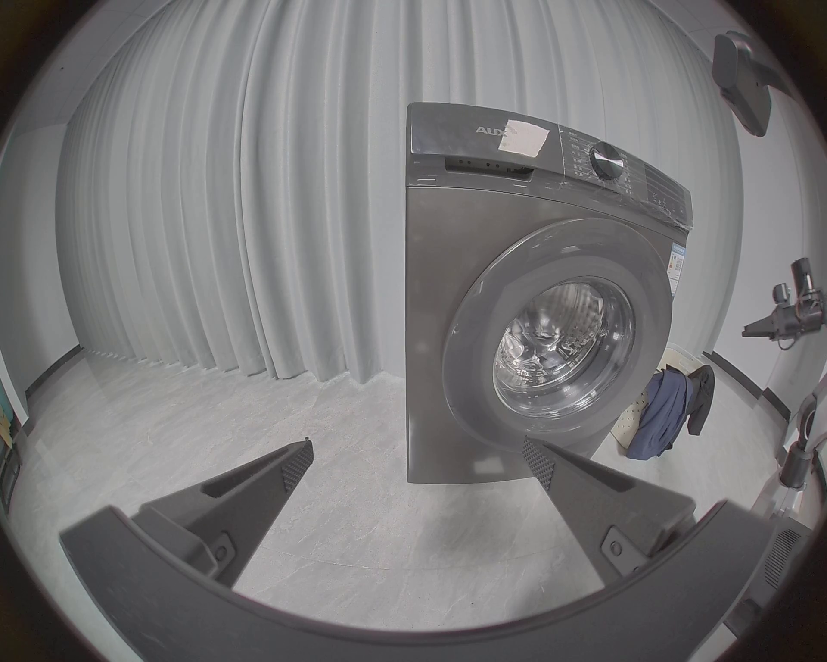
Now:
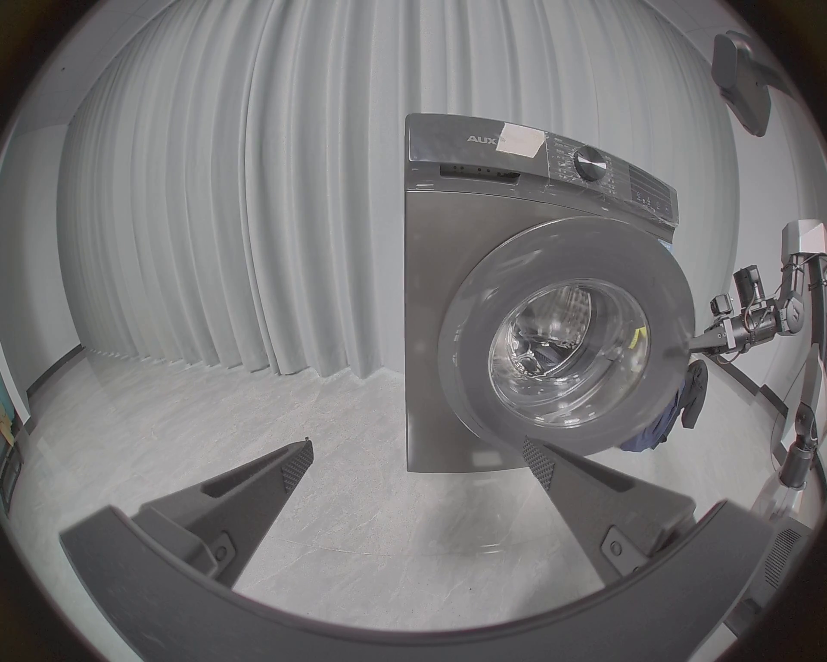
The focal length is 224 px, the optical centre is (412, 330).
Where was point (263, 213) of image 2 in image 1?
[259, 213]
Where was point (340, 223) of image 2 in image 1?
[338, 222]
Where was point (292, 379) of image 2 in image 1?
[289, 384]
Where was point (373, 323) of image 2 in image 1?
[373, 326]
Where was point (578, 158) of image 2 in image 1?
[594, 154]
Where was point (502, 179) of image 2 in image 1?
[512, 175]
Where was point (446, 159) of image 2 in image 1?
[452, 151]
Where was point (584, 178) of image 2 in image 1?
[601, 176]
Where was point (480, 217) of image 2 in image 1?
[489, 216]
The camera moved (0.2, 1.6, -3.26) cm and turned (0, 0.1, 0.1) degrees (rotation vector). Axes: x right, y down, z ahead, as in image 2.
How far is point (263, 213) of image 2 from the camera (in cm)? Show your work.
In image 1: (259, 213)
Lens distortion: too large to triangulate
Estimated depth ≈ 72.4 cm
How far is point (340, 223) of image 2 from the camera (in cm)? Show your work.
In image 1: (338, 222)
Lens distortion: too large to triangulate
Estimated depth ≈ 76.0 cm
